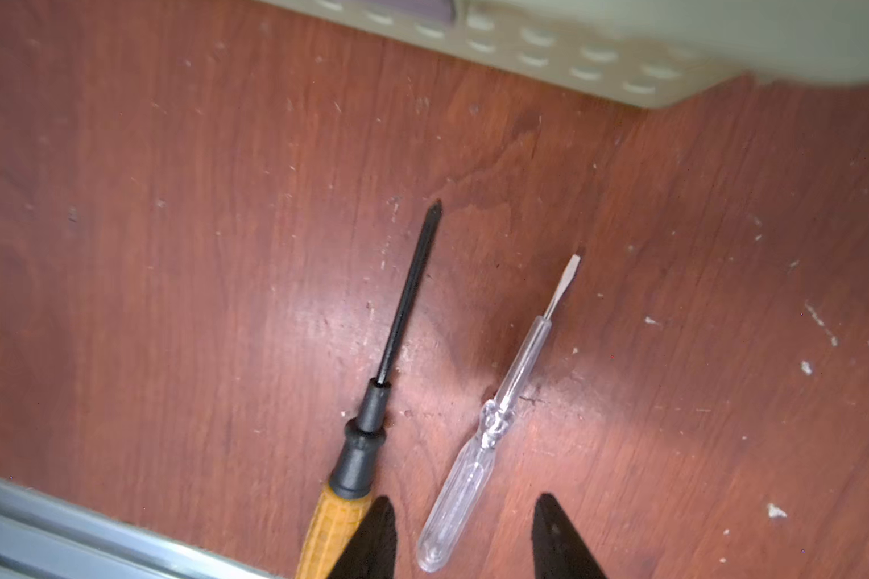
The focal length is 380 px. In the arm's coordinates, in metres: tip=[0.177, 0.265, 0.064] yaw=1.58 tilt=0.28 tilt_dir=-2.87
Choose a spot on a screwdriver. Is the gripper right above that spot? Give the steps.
Screwdriver: pixel (472, 467)
Going straight down, the gripper lands at: (483, 418)
Offset right in the picture ≈ -0.004 m
Offset up in the picture ≈ -0.018 m
Picture right, in the arm's axes = (cos(yaw), sin(yaw)) = (cos(1.58), sin(1.58)) = (-0.009, 1.000)
Picture up, in the arm's axes = (-sin(yaw), cos(yaw)) = (-1.000, -0.009)
Move = offset right * picture right + offset up * picture up = -0.004 * (-0.009, 1.000) + (-0.018) * (-1.000, -0.009) = (0.018, -0.004) m
New position = tip + move = (0.177, 0.265) + (0.018, -0.004) = (0.195, 0.261) m
Length of the move = sqrt(0.018^2 + (-0.004)^2) = 0.018 m
Lined up (within 0.02 m)? 0.018 < 0.02, so yes
